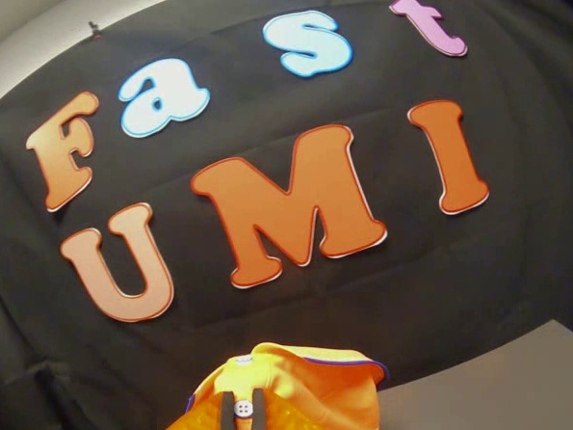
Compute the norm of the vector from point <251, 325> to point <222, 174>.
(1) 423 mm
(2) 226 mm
1
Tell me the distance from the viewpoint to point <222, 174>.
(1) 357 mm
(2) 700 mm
2
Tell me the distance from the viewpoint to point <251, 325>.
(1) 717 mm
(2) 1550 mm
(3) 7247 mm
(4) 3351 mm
1
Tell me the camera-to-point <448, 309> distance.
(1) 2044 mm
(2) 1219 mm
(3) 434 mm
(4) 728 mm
4
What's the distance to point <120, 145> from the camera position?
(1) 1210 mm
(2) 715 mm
2
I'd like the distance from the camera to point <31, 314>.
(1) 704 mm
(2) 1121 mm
1
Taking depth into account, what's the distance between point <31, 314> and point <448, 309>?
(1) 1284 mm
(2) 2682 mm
1
